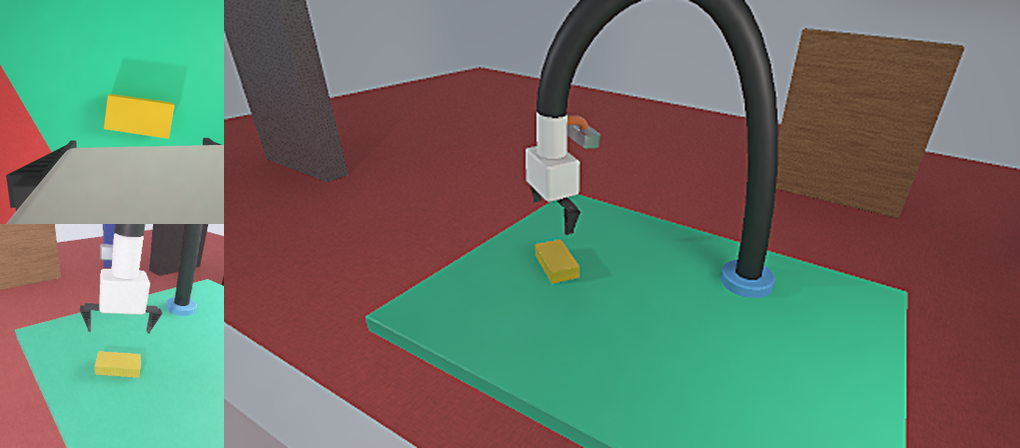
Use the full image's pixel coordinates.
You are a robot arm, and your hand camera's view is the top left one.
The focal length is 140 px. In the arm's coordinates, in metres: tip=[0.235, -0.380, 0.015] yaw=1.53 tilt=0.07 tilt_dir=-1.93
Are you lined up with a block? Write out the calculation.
Block: pixel (139, 115)
Spot straight below the gripper: (138, 121)
Error right in the picture ~ 0.002 m
Error up in the picture ~ 0.008 m
Picture right, in the arm's axes = (cos(yaw), sin(yaw)) = (cos(1.53), sin(1.53)) = (0.041, 0.999)
Picture up, in the arm's axes = (-sin(yaw), cos(yaw)) = (-0.999, 0.041)
Move = error right * picture right + error up * picture up = 0.002 * (0.041, 0.999) + 0.008 * (-0.999, 0.041) = (-0.008, 0.002) m
New position = tip + move = (0.235, -0.380) + (-0.008, 0.002) = (0.227, -0.378) m
Distance to move = sqrt((-0.008)**2 + 0.002**2) = 0.008 m
Lined up (within 0.02 m)? 0.008 < 0.02, so yes
